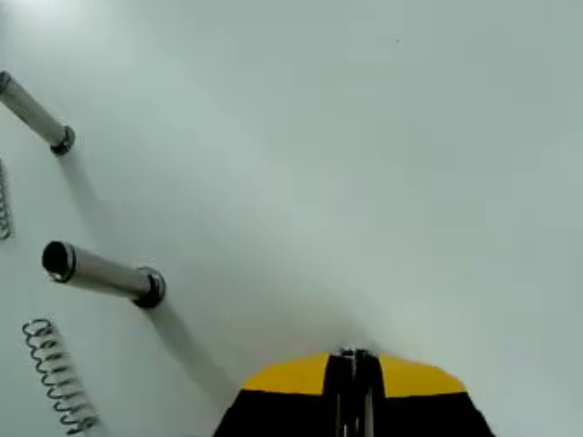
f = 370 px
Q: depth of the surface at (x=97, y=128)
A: 16.5 cm
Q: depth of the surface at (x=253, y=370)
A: 12.5 cm
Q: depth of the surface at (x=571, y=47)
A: 15.2 cm
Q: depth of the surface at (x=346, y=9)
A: 17.1 cm
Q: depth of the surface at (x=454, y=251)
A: 12.9 cm
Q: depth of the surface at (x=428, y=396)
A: 7.9 cm
